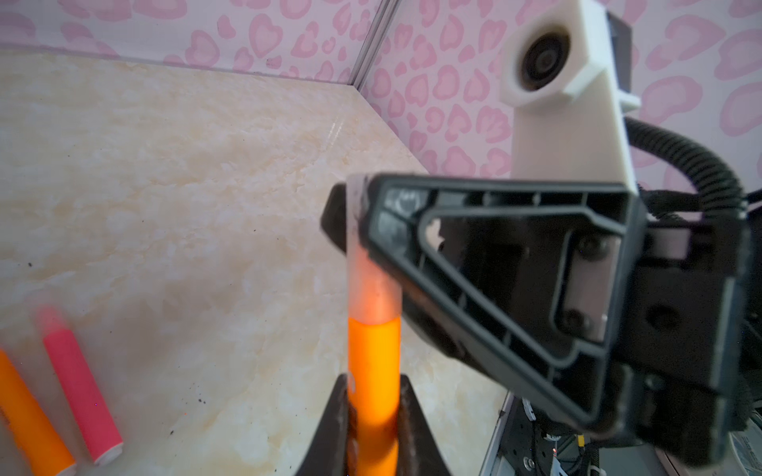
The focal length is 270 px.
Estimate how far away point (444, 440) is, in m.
0.315
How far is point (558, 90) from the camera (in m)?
0.103
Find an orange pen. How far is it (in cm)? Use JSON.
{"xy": [377, 460], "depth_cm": 6.7}
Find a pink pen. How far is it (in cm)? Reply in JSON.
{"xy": [93, 419], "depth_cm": 18.7}
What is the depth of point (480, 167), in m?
0.665
